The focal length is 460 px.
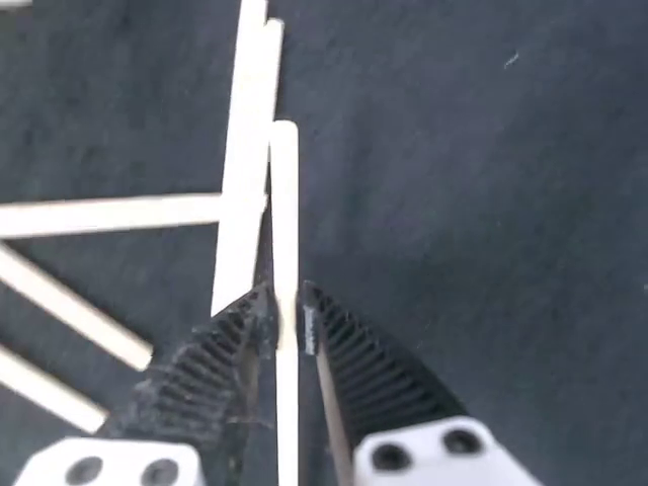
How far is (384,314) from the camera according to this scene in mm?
148

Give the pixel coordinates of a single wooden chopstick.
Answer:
(285,193)

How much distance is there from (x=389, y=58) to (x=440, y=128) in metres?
0.025

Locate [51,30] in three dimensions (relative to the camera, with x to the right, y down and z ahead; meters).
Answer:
(-0.069, -0.053, 0.120)

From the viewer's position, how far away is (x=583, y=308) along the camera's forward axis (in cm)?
15.2

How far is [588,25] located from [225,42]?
0.101m

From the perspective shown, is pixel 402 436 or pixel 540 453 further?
pixel 540 453

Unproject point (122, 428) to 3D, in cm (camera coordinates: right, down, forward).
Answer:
(-3.4, 3.4, 8.1)

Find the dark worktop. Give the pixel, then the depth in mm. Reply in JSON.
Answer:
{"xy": [486, 152], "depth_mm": 136}

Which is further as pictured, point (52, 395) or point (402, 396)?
point (52, 395)

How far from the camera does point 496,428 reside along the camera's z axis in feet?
0.532

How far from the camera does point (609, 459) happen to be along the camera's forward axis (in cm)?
17.0

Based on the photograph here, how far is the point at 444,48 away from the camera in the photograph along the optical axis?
12.8cm

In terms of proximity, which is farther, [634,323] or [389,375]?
[634,323]

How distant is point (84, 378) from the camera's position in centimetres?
14.6

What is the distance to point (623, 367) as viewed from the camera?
160 mm

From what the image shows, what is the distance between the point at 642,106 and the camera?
136mm

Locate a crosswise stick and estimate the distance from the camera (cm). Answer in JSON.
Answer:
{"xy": [112, 215], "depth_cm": 13.3}

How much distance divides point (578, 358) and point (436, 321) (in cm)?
5.3

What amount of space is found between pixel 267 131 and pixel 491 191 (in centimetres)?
6.9
